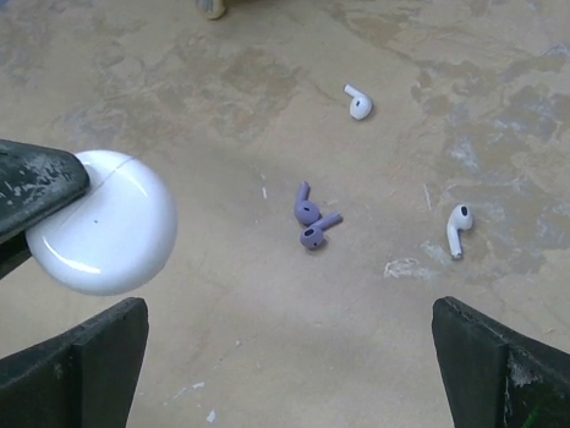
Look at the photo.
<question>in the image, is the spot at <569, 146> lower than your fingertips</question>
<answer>No.</answer>
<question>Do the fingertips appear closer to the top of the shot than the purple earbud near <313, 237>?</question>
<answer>No.</answer>
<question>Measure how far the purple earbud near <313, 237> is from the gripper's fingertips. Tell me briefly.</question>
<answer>Around 0.166 m to the purple earbud near <313, 237>.</answer>
